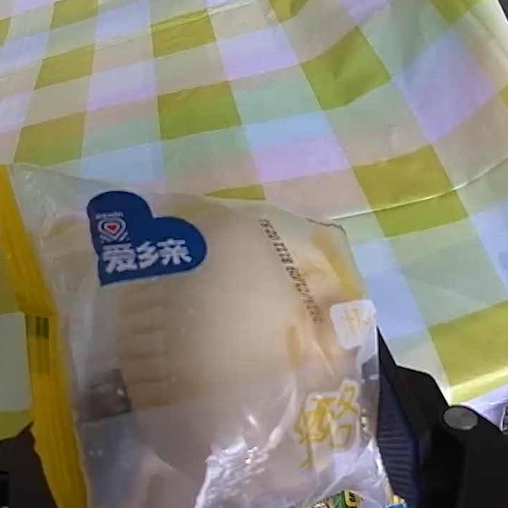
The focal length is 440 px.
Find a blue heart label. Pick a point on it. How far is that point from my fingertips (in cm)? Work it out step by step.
Where the fingertips would meet: at (265, 348), depth ≈ 12.9 cm
Blue heart label: at (136, 244), depth ≈ 7.7 cm
Forward = object depth - fingertip depth = 7.7 - 12.9 = -5.2 cm
Right of the fingertips ≈ -2.4 cm
Down from the fingertips ≈ -3.3 cm
Total distance = √(forward² + right² + down²) = √((-5.2)² + (-2.4)² + (-3.3)²) = 6.6 cm
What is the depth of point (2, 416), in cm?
17.2
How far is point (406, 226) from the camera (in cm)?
23.8
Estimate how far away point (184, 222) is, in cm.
8.4
